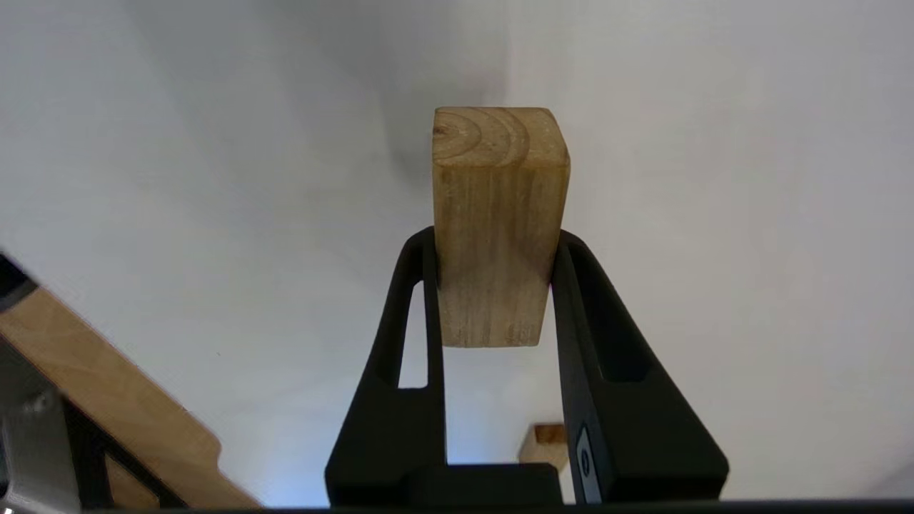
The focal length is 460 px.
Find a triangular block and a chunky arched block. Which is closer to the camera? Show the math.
Triangular block: at (543, 445), depth ≈ 31.4 cm
Chunky arched block: at (495, 222), depth ≈ 10.1 cm
Comparison: 10.1 < 31.4
Answer: chunky arched block
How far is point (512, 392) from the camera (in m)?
0.28
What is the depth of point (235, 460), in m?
0.31
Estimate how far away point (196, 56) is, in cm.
12.6
